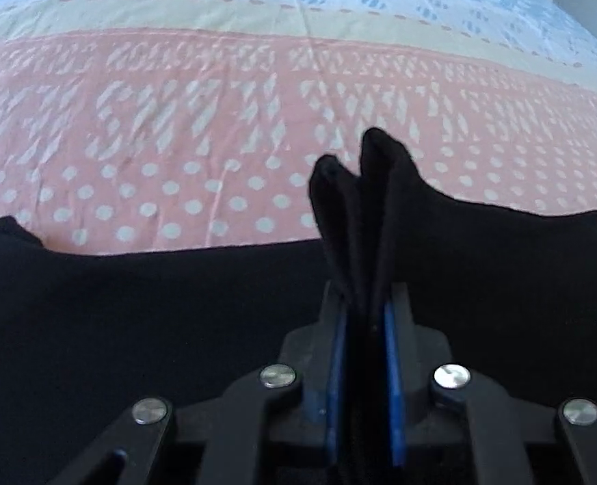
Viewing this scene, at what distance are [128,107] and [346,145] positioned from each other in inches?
5.89

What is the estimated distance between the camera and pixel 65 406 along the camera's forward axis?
14.2 centimetres

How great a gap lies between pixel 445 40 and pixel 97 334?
44.4 cm

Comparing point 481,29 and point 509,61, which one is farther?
point 481,29

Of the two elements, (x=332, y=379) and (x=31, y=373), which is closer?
(x=332, y=379)

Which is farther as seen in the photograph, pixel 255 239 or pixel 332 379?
pixel 255 239

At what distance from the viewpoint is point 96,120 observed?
0.242m

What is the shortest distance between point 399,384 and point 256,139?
0.210 metres

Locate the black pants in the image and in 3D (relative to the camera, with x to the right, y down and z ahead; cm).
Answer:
(36, 373), at (-11.1, 5.7, 14.4)

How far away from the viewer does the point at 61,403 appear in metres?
0.142

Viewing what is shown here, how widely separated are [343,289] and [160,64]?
0.836 feet

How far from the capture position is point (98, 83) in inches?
10.31

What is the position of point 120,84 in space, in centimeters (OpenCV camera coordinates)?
(-13.1, -10.7, 26.5)

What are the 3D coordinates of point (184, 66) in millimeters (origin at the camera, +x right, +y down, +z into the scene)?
(-90, -128, 289)

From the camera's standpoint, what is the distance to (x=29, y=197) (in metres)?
0.200

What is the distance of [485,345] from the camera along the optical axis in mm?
136

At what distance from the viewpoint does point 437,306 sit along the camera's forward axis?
0.137 meters

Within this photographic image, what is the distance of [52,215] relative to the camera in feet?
0.652

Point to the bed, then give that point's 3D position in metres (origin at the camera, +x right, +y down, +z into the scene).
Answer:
[241,107], at (-0.041, -0.091, 0.276)
